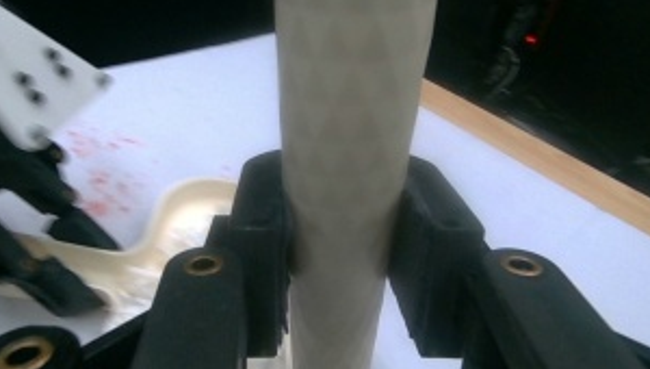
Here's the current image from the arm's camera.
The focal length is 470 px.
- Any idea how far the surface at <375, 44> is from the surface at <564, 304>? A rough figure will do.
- 4 centimeters
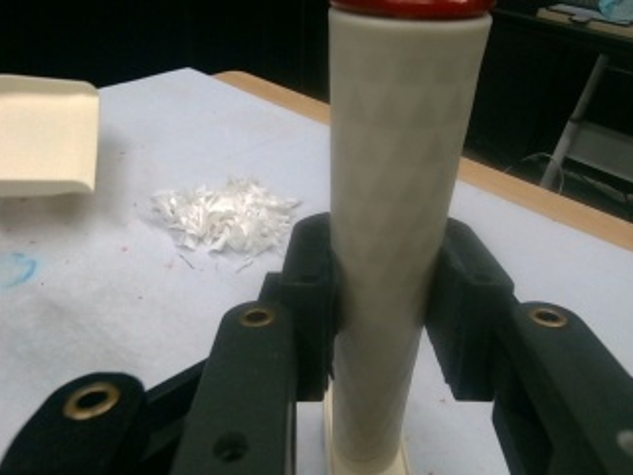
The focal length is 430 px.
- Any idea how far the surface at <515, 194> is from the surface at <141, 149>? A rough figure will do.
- 43 centimeters
